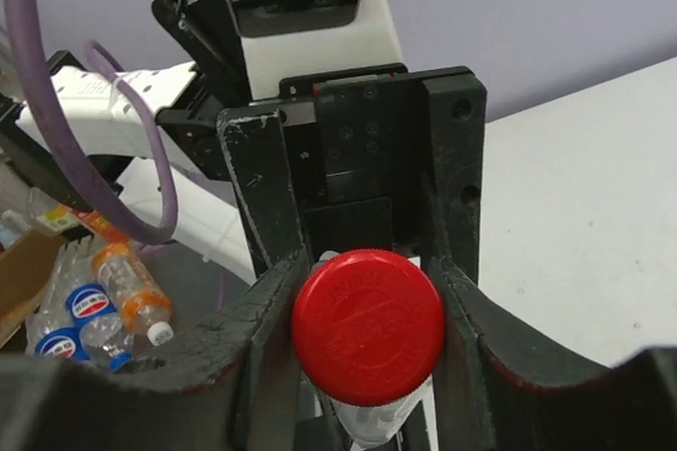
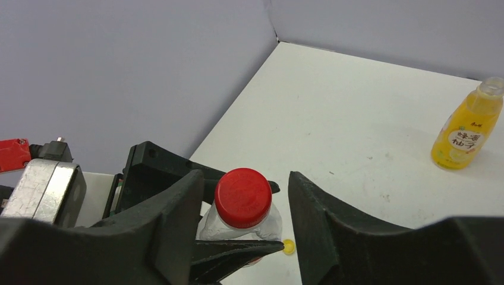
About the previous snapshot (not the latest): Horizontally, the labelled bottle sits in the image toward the left.
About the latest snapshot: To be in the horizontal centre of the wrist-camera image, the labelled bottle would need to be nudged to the left.
